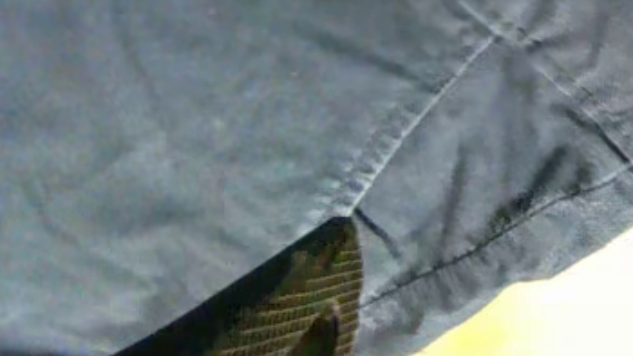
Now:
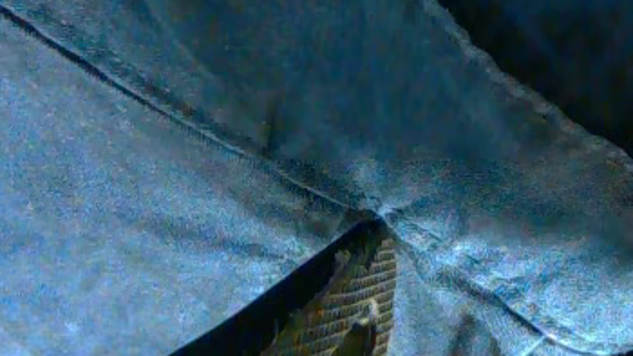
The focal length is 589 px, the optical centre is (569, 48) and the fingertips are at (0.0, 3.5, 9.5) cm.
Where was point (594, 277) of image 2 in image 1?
out of view
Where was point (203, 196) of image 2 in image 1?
[374, 15]
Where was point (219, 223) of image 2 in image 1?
[377, 42]
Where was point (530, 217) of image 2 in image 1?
out of view
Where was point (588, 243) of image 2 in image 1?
out of view
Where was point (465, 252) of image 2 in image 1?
[583, 84]
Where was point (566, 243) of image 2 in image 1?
out of view
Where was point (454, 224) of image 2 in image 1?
[585, 58]
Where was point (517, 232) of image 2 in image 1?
out of view
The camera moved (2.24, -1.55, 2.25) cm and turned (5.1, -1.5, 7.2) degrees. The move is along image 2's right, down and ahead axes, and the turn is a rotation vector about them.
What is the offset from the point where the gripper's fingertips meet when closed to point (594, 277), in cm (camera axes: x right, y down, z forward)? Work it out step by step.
In image 1: out of view, so can't triangulate
Depth ≈ 9.7 cm
Right of the camera = (x − centre x) × depth / focal length = (594 − 569) × 9.7 / 589 = 0.4 cm
Down from the camera = (y − centre y) × depth / focal length = (277 − 48) × 9.7 / 589 = 3.8 cm
Offset = (right, down, depth) − fingertips = (0.4, 3.8, 9.7) − (0.0, 3.5, 9.5) = (0.4, 0.3, 0.2) cm
Would closing now pinch that exact spot? yes
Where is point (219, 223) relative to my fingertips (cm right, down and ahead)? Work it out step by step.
In image 1: (377, 42)
Lens distortion: small
With the camera's turn undone = (377, 42) rotated by (-5.1, 1.5, -7.2) degrees = (397, 117)
Shift in x = 397 − 219 = 178 px
Pixels from centre = 397 − 569 = -172 px
Depth = (focal length × move right − pixels from centre × move ahead) / shift = (589 × 2.24 − (-172) × 2.25) / 178 = (1319.36 − (-387)) / 178 = 1706.36 / 178 = 9.6 cm
Right of the camera = (x − centre x) × depth / focal length = (219 − 569) × 9.6 / 589 = -5.7 cm
Down from the camera = (y − centre y) × depth / focal length = (223 − 48) × 9.6 / 589 = 2.9 cm
Offset = (right, down, depth) − fingertips = (-5.7, 2.9, 9.6) − (0.0, 3.5, 9.5) = (-5.7, -0.6, 0.1) cm
Would closing now pinch that exact spot? no
